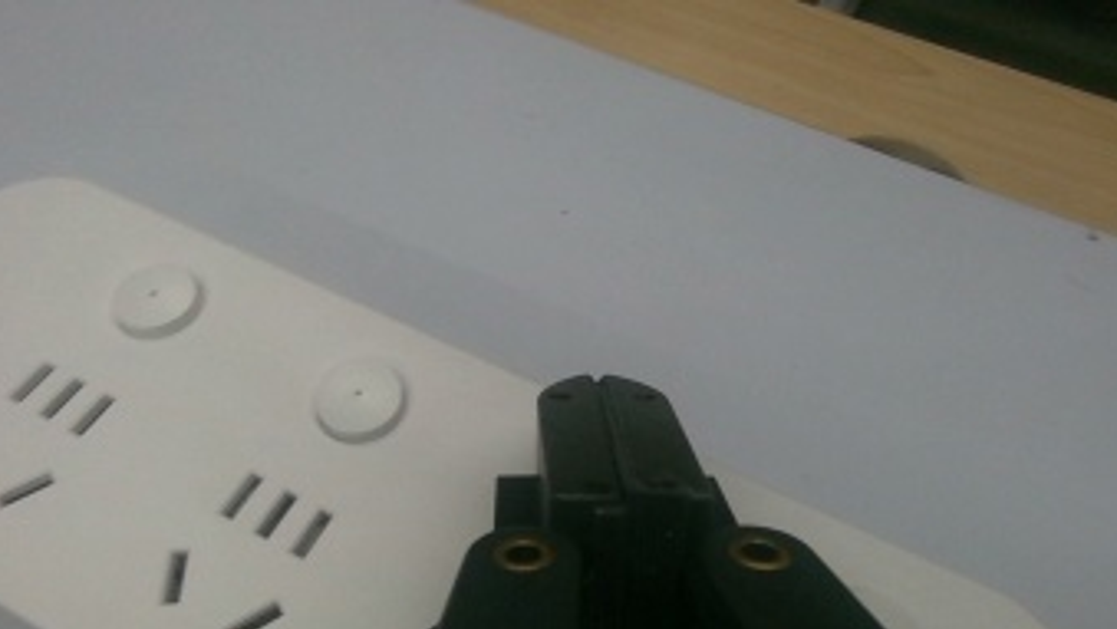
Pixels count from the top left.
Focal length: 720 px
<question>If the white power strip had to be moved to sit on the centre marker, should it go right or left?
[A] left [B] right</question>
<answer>[B]</answer>
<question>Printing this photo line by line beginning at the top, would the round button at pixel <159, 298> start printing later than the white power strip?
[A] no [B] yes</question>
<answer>[A]</answer>
